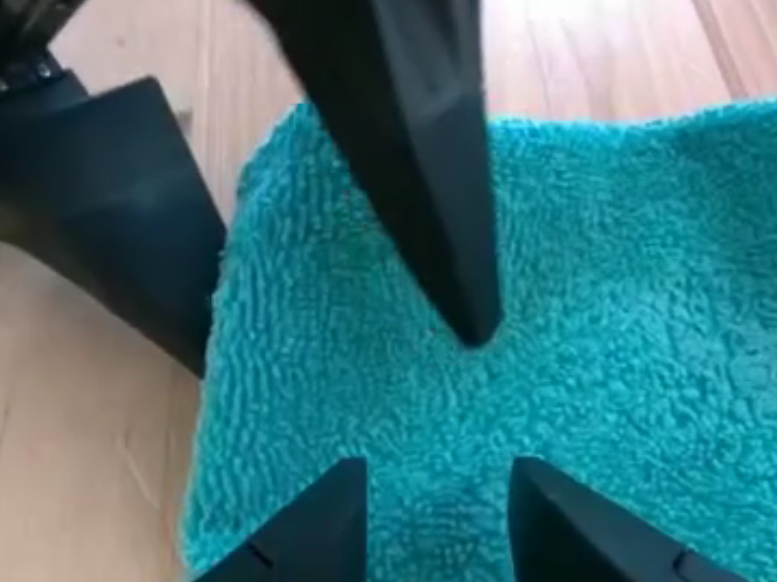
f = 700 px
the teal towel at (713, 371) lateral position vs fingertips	right: 6 centimeters
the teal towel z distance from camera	14 centimeters
